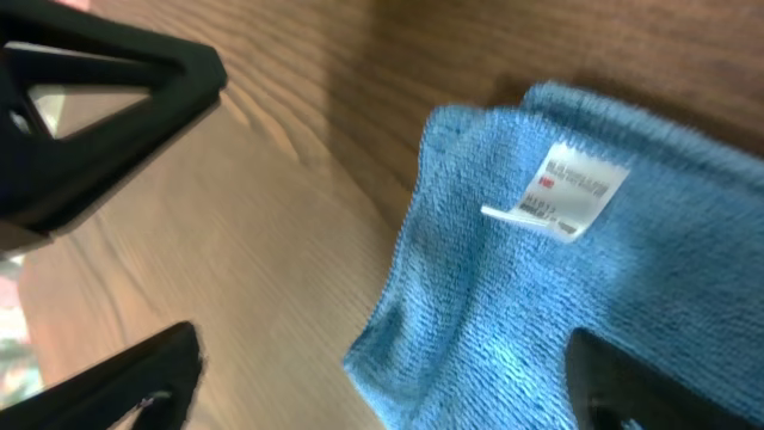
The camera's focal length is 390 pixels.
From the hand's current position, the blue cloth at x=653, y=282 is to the right.
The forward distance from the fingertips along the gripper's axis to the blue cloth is 1.2 inches.
